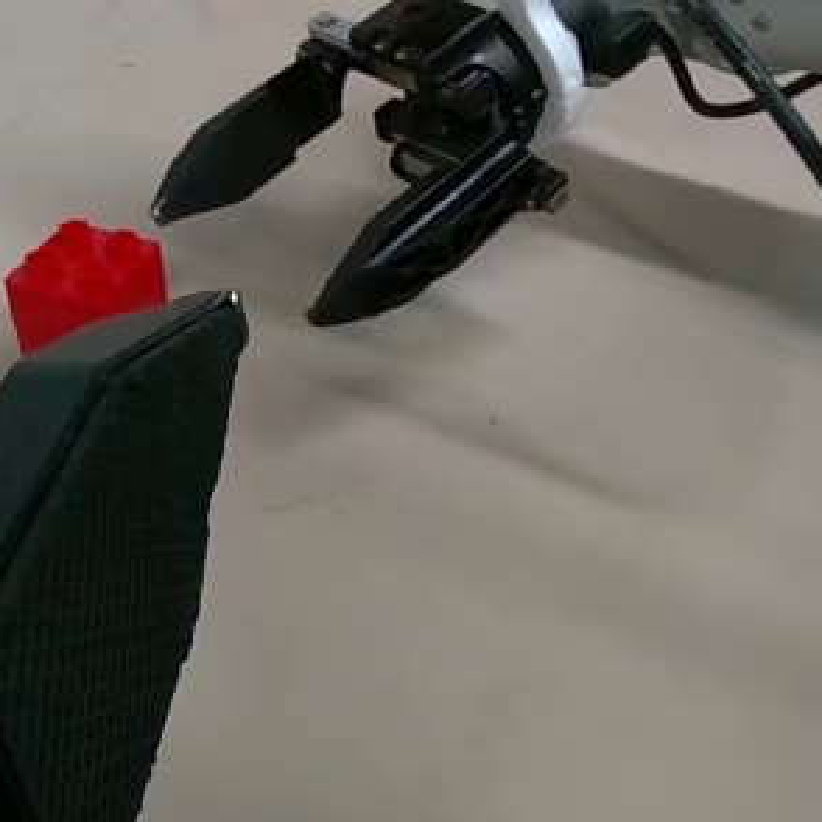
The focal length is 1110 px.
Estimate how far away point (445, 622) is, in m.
0.258
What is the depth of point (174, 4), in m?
0.527
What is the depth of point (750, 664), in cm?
25.6
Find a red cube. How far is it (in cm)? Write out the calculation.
Location: (93, 275)
Edges: (9, 301), (159, 246)
Apparent size = √((159 - 9)² + (301 - 246)²) = 160 px
Physical size ≈ 4.1 cm
Distance from the camera = focal length · physical size / apparent size = 1110 · 4.1 / 160 = 28.4 cm
